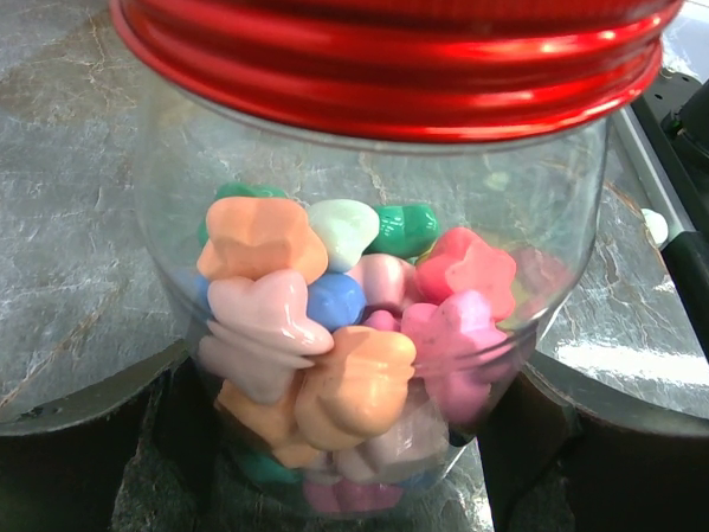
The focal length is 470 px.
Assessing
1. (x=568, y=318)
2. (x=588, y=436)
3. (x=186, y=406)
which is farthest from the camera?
(x=568, y=318)

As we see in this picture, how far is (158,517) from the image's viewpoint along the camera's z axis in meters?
0.089

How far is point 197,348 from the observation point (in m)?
0.090

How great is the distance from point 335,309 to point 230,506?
79 mm

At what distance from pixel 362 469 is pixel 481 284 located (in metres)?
0.041

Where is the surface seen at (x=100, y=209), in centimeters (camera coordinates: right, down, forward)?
(-9.5, -2.1, 17.2)

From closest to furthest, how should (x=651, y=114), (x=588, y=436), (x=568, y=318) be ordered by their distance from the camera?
(x=588, y=436)
(x=568, y=318)
(x=651, y=114)

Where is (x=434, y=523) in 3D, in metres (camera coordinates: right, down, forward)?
(0.024, 0.075, 0.135)

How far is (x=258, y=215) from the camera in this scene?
0.083 metres

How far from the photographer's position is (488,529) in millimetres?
137

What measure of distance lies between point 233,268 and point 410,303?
0.107 ft

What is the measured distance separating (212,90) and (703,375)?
0.223 m

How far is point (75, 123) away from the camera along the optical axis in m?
0.194

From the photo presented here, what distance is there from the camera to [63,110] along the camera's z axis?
0.197 m

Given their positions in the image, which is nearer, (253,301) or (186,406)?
(253,301)

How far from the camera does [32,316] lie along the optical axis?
143 millimetres

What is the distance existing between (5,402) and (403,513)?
116mm

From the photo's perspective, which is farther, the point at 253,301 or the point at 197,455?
the point at 197,455

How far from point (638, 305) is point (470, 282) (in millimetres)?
165

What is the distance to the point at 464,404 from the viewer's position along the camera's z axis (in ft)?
0.275

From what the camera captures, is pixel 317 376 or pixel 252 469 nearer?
pixel 317 376

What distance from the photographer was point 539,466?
0.294 feet

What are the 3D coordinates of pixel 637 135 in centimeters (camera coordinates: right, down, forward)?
(18.3, -8.4, 29.6)
